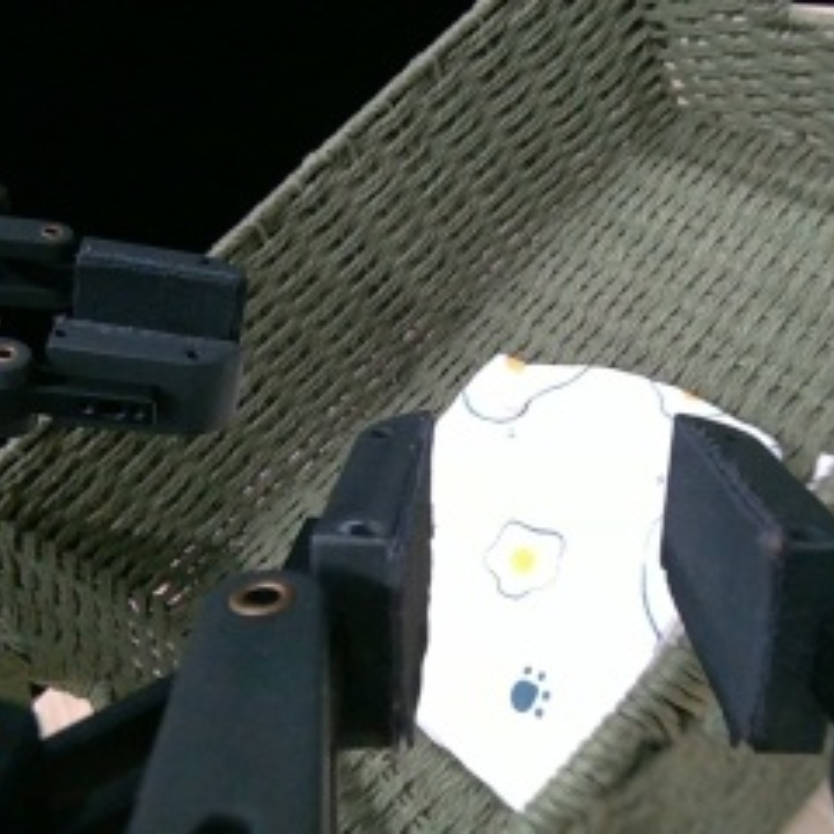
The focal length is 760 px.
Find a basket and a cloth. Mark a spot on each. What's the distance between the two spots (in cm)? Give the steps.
Basket: pixel (818, 105), depth ~ 33.3 cm
Cloth: pixel (540, 575), depth ~ 27.4 cm
Gap in the image plane ~ 23.4 cm
Depth gap = 33.3 - 27.4 = 5.9 cm
Distance = sqrt(gap in the image plane**2 + depth gap**2) = sqrt(23.4**2 + 5.9**2) = 24.1 cm
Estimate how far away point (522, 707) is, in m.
0.250
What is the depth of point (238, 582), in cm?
7.1
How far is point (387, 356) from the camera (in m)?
0.383
